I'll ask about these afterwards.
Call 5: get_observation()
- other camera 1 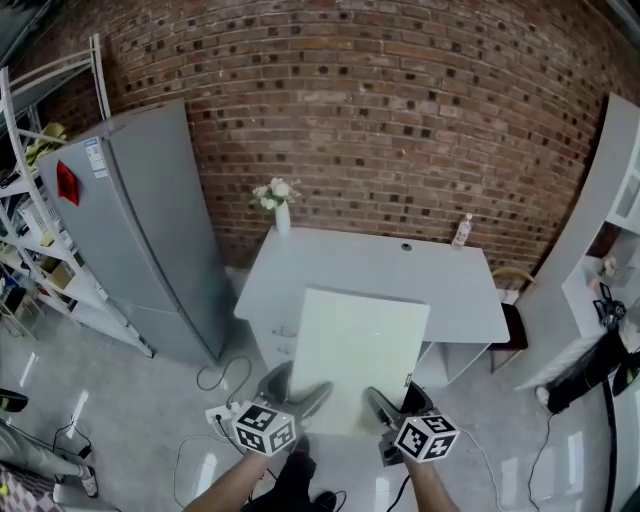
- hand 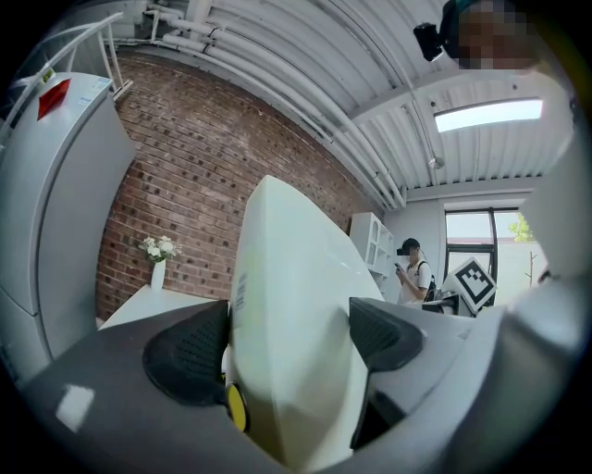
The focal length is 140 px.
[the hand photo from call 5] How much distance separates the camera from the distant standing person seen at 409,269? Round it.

51 inches.

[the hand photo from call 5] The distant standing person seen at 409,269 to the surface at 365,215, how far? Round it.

32 inches.

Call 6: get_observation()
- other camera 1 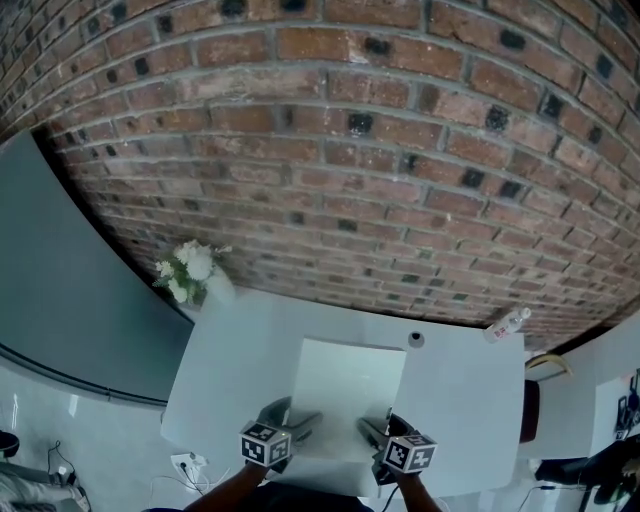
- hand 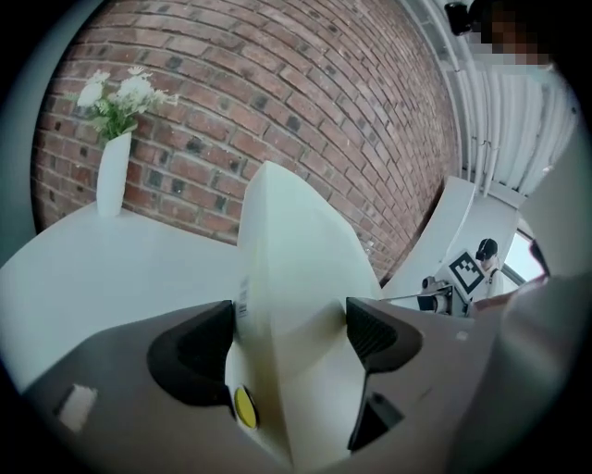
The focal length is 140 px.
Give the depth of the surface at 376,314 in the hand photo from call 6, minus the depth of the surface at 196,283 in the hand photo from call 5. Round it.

-29 inches.

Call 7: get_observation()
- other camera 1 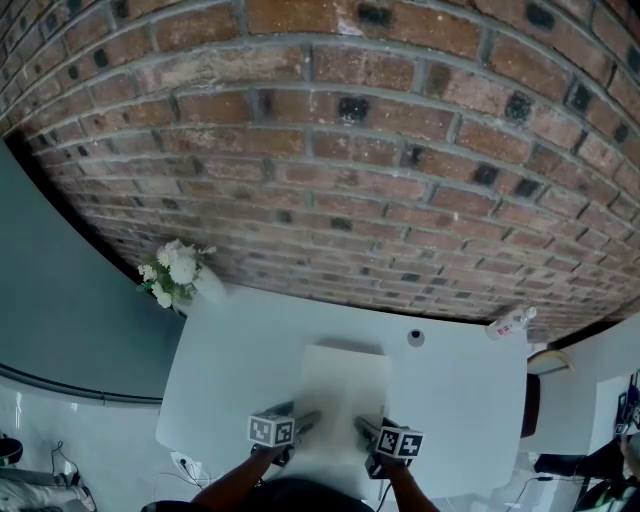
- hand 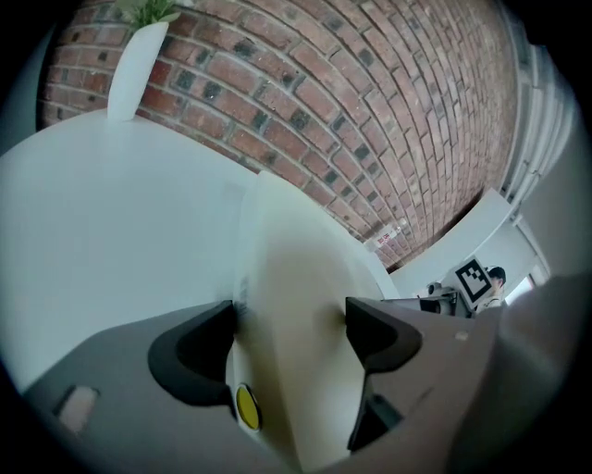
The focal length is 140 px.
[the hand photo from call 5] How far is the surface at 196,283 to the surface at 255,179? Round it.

35 inches.

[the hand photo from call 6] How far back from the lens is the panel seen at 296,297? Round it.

3 inches.

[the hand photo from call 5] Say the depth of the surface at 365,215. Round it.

62 inches.

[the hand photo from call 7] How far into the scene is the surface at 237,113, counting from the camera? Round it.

9 inches.

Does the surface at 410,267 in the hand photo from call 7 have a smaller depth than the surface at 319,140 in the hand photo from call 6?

No.

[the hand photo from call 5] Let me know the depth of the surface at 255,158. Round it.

41 inches.

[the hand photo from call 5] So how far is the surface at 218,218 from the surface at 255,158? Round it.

23 inches.

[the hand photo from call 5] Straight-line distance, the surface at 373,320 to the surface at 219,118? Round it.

57 inches.

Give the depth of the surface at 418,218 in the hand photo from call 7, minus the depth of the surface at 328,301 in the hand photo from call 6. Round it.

23 inches.

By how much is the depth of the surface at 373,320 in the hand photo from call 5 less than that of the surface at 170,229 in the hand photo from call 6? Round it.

10 inches.

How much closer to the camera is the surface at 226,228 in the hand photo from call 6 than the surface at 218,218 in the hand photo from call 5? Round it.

20 inches.

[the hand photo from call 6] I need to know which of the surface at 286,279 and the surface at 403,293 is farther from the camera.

The surface at 403,293.

